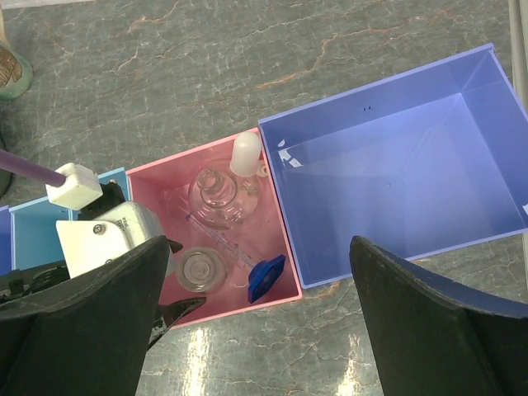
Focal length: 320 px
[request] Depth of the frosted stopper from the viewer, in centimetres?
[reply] 30.5cm
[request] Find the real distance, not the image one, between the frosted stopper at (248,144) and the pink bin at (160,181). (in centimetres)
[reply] 13.4cm
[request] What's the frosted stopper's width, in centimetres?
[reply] 2.6cm
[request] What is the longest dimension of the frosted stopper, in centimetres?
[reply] 4.7cm
